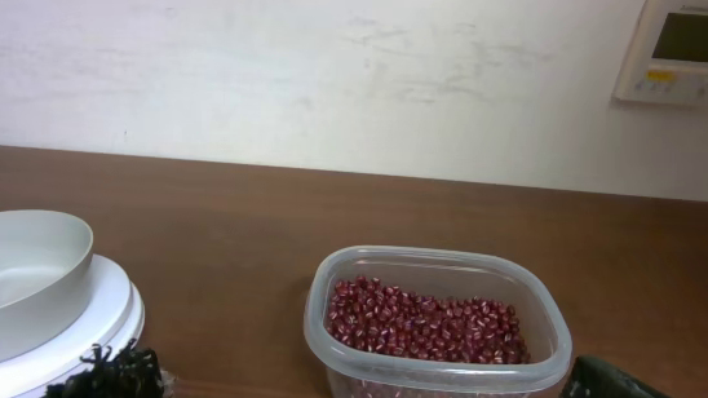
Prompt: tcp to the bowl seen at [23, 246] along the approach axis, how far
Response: Roughly 7.7 in.

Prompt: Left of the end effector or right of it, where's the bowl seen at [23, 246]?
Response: Left, that's it.

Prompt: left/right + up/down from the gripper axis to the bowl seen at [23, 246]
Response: It's 10.0 in left and 2.9 in down in the gripper's frame.

